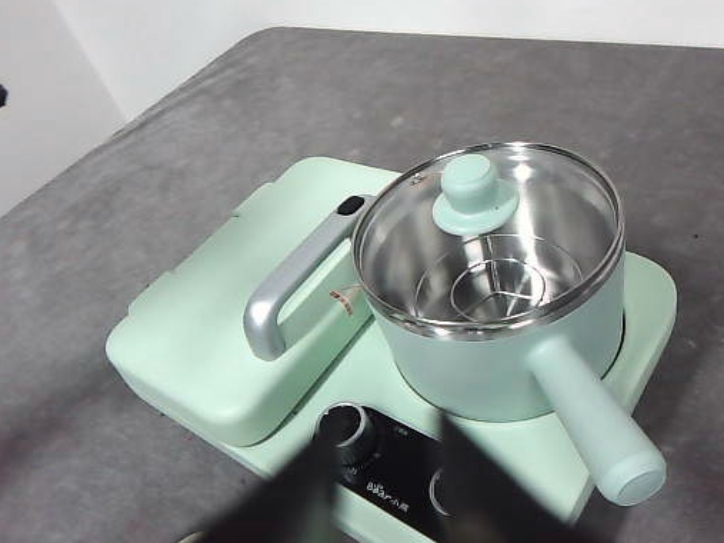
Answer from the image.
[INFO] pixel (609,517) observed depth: 0.377 meters.
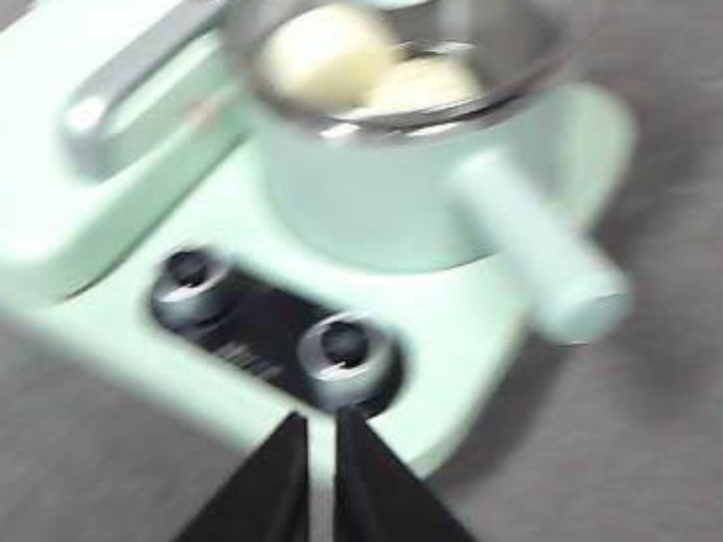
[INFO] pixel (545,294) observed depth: 0.317 meters.
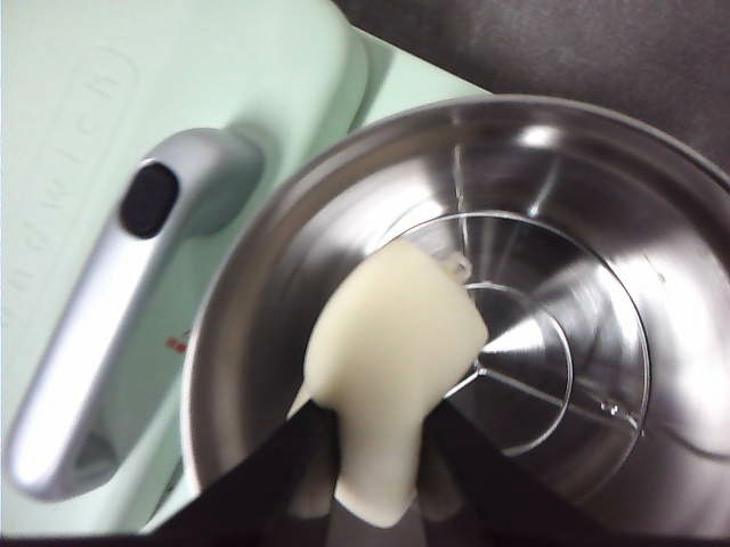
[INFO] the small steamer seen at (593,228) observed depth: 0.158 meters.
